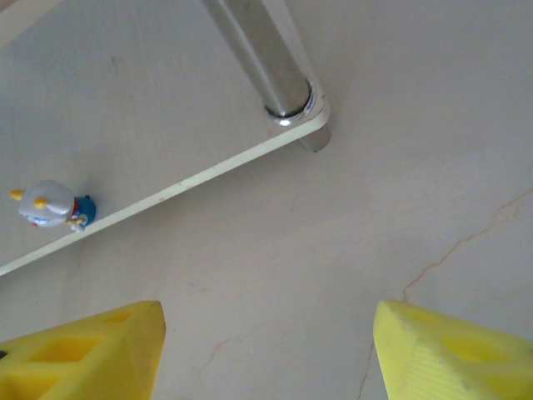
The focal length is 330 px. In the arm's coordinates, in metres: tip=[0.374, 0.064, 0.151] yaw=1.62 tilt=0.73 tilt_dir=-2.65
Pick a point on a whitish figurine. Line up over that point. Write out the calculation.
Whitish figurine: pixel (48, 204)
Spot straight below the gripper: (341, 285)
Offset right in the image: about -0.149 m
Offset up in the image: about 0.046 m
Image right, in the arm's axes = (cos(yaw), sin(yaw)) = (cos(1.62), sin(1.62)) = (-0.049, 0.999)
Image up, in the arm's axes = (-sin(yaw), cos(yaw)) = (-0.999, -0.049)
Move = offset right * image right + offset up * image up = -0.149 * (-0.049, 0.999) + 0.046 * (-0.999, -0.049) = (-0.039, -0.151) m
New position = tip + move = (0.374, 0.064) + (-0.039, -0.151) = (0.335, -0.087) m
Length of the move = sqrt((-0.039)^2 + (-0.151)^2) = 0.156 m
Already lined up (within 0.02 m)? 0.156 >= 0.02, so no
